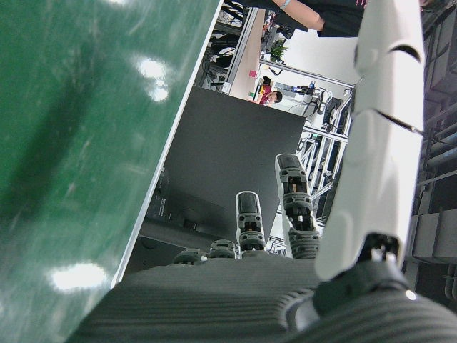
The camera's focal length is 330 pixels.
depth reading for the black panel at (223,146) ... 63cm.
